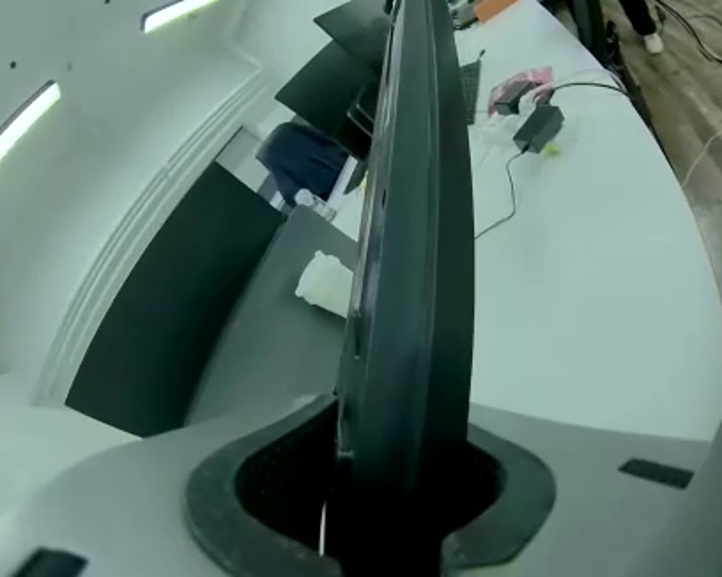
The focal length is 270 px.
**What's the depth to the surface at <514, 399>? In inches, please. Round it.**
Around 12 inches.

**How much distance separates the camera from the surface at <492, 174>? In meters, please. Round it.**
Looks like 0.49 meters.

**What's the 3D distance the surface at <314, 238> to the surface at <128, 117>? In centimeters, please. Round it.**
377 centimeters

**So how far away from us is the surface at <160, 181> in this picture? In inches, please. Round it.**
About 102 inches.

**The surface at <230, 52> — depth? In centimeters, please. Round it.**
Maybe 310 centimeters.

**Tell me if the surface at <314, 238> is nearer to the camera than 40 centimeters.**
no

